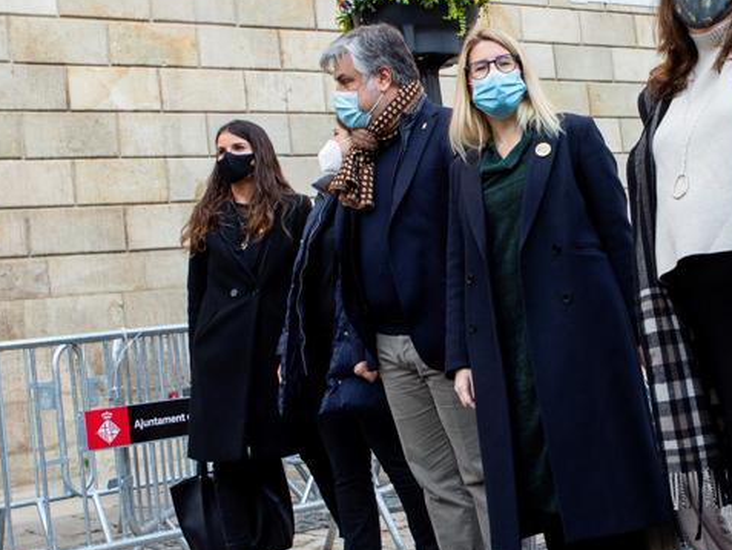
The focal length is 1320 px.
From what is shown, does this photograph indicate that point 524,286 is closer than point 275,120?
Yes

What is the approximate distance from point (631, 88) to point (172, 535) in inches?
343

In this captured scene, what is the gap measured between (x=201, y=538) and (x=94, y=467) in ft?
3.49

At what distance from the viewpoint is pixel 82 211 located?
1062 cm

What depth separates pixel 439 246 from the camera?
451 centimetres

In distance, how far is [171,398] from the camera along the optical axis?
6.33 meters

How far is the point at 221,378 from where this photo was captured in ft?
17.5

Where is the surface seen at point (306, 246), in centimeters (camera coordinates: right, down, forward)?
(-22, -11, 500)

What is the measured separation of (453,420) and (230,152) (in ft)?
5.35

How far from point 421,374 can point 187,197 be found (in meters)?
6.81

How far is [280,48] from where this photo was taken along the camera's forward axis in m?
11.6

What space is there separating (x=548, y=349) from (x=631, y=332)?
250 millimetres

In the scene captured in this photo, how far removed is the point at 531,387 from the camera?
12.6ft

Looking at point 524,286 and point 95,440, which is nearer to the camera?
point 524,286

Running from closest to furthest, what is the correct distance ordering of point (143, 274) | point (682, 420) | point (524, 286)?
point (682, 420)
point (524, 286)
point (143, 274)

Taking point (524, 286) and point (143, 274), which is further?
point (143, 274)

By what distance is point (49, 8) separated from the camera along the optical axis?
10.6m

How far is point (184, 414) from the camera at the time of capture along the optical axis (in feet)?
20.7

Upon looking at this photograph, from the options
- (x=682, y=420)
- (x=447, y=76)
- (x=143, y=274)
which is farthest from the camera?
(x=447, y=76)

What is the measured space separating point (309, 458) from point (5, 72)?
231 inches

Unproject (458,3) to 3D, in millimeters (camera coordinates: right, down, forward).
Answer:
(526, -1542, 7530)

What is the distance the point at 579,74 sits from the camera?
13113 millimetres

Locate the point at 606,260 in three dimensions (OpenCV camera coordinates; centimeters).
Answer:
(70, -4, 378)
